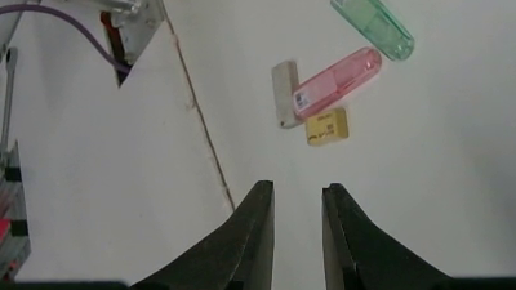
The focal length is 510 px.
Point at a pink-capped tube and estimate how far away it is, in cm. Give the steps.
Location: (317, 93)
Edges: (327, 67), (344, 95)
Apparent size = √((344 − 327)² + (95 − 67)²) = 33 px
Physical size ≈ 2.6 cm
Depth = focal length × physical size ÷ apparent size = 510 × 2.6 ÷ 33 = 40.2 cm
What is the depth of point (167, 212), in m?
0.555
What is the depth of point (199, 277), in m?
0.081
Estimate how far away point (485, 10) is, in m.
0.316
